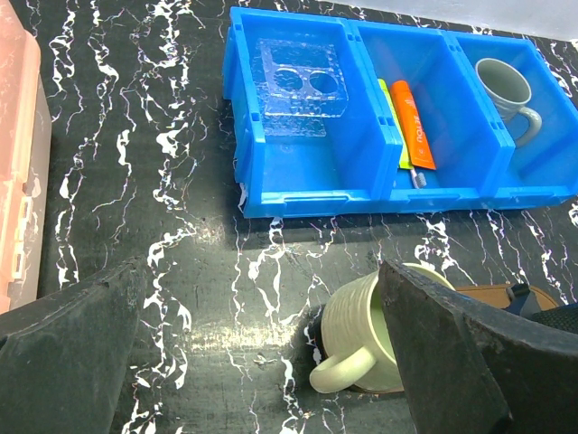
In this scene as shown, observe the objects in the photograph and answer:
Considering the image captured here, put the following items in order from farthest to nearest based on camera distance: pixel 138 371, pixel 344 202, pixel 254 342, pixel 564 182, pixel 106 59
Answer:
pixel 564 182
pixel 106 59
pixel 344 202
pixel 254 342
pixel 138 371

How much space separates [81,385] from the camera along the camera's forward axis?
9.5 cm

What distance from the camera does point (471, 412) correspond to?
0.086 m

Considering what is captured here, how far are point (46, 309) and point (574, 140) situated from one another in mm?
635

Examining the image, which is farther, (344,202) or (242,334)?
(344,202)

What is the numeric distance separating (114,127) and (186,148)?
9.1cm

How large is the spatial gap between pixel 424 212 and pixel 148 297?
36.5cm

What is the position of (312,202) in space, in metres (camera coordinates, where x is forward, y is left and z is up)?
(0.429, -0.024, 0.016)

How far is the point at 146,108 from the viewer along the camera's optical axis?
19.49 inches

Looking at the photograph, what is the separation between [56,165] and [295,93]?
28.5 centimetres

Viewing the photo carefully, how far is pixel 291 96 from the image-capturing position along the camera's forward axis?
45.9cm

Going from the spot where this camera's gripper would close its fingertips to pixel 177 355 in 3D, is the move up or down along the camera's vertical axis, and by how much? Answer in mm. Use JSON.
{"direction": "down", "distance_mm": 113}

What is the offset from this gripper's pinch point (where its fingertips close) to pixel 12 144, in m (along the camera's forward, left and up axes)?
(0.145, 0.207, 0.077)

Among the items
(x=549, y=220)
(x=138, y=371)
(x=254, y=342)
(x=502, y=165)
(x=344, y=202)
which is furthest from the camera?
(x=549, y=220)

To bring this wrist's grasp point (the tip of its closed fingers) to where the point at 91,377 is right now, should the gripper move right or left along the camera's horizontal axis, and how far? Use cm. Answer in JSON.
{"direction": "left", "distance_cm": 4.2}

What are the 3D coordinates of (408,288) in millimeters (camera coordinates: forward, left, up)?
(123, -37, -22)

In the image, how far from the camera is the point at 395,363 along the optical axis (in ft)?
0.987

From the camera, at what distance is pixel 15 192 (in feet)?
0.907

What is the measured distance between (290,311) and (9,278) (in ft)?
0.850

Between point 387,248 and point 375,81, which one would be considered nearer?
point 375,81

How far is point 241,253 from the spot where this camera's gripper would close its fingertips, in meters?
0.289

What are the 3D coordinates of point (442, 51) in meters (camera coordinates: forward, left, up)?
(0.548, -0.211, 0.227)

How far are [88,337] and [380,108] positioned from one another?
405 millimetres

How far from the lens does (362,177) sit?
1.515 feet

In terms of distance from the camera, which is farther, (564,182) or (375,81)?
(564,182)

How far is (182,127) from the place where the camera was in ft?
1.621

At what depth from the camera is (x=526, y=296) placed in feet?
0.843
